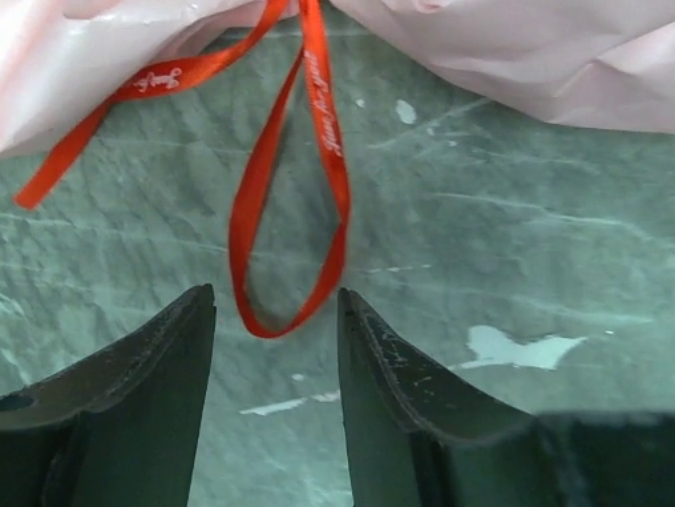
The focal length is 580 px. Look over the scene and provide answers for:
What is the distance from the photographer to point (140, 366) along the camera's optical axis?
91 mm

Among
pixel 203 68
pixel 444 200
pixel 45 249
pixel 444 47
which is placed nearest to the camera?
pixel 444 47

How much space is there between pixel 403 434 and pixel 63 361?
19.6cm

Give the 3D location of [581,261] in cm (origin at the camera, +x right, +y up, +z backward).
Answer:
(7.4, -0.2, -18.1)

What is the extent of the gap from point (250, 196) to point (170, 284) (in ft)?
0.148

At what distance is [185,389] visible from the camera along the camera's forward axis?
0.380 ft

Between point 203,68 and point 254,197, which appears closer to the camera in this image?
point 203,68

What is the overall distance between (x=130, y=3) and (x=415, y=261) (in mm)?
114

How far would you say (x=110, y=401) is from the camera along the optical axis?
7.6cm

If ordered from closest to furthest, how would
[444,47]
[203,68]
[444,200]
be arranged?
[444,47], [203,68], [444,200]

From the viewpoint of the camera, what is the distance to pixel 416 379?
0.090 meters

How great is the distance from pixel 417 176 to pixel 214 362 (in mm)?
98

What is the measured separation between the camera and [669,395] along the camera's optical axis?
0.178 metres

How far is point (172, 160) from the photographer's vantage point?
0.681 feet

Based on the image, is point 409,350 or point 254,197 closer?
point 409,350

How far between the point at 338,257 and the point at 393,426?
128 millimetres

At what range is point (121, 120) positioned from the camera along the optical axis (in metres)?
0.211

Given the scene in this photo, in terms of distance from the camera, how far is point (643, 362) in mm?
179

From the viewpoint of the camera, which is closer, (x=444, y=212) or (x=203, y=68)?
(x=203, y=68)

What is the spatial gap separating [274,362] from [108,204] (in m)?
0.088

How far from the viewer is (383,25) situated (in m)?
0.142

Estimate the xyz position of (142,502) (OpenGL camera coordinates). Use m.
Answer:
(-0.029, -0.037, -0.085)

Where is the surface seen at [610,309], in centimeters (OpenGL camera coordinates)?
(8.2, -1.7, -18.0)
